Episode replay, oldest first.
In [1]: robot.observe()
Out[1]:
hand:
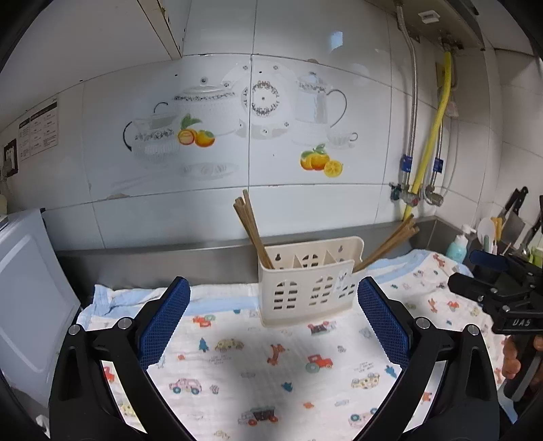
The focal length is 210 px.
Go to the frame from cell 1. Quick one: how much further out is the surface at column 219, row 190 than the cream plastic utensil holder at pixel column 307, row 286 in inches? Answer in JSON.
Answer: {"estimate_in": 2.2}
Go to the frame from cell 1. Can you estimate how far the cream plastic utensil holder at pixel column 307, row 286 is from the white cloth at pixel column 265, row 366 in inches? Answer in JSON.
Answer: {"estimate_in": 5.9}
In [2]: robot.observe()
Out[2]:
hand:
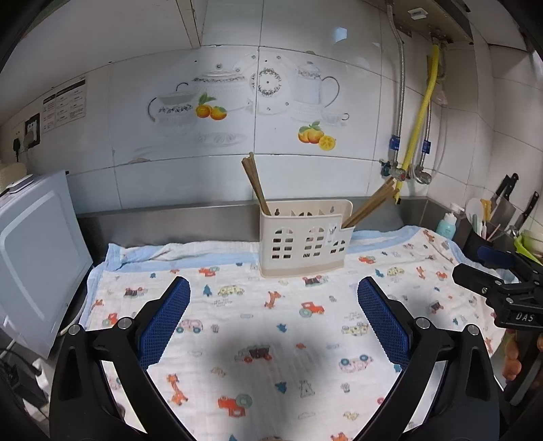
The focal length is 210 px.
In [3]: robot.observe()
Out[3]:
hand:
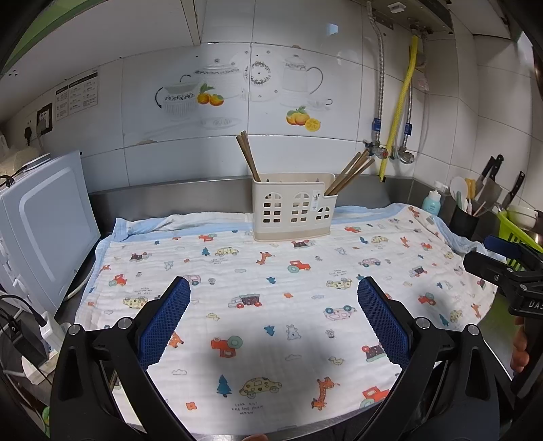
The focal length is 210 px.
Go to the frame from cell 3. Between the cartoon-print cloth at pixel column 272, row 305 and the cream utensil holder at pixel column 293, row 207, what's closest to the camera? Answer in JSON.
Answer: {"estimate": "cartoon-print cloth"}
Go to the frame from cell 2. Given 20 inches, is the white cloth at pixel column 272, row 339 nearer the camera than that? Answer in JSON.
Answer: {"estimate": true}
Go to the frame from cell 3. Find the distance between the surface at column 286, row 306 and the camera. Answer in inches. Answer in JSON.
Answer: {"estimate_in": 12.5}
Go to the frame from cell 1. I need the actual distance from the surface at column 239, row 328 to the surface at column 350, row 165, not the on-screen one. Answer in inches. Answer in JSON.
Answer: {"estimate_in": 15.7}
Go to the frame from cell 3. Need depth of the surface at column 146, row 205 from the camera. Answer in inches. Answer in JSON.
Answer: {"estimate_in": 18.7}
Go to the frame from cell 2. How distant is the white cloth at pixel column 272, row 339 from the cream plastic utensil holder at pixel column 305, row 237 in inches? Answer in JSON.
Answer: {"estimate_in": 7.5}
